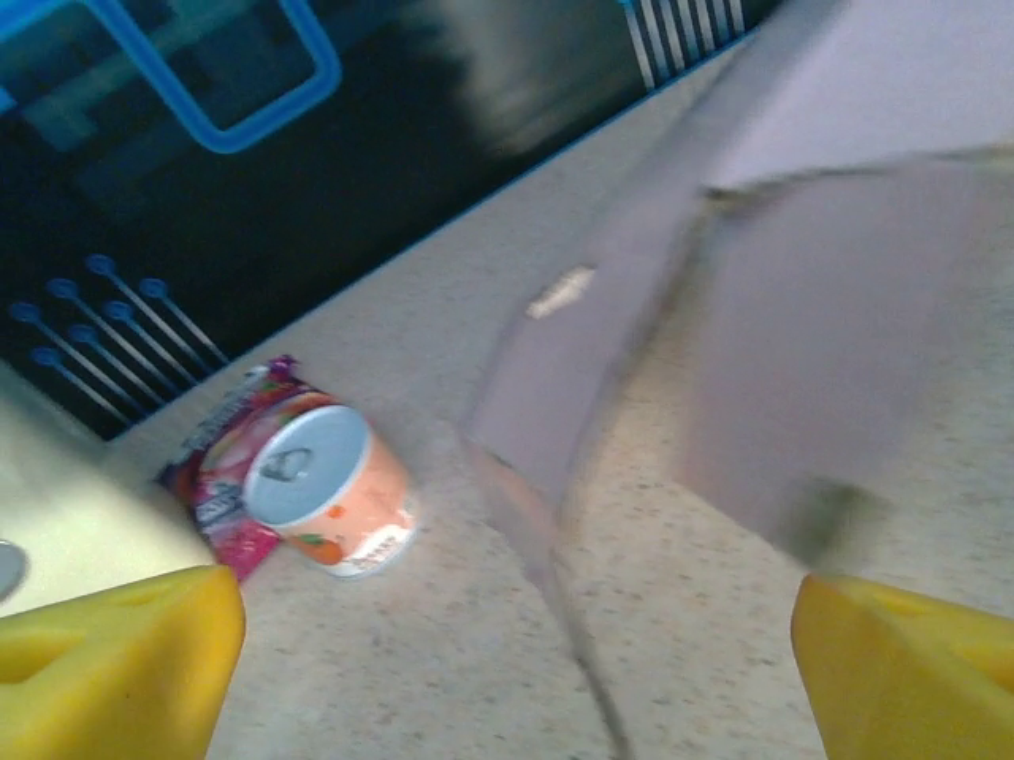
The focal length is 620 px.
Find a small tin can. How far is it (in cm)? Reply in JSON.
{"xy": [325, 483], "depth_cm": 31.0}
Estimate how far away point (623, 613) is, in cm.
26.7
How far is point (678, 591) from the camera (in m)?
0.264
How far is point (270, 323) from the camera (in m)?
0.601
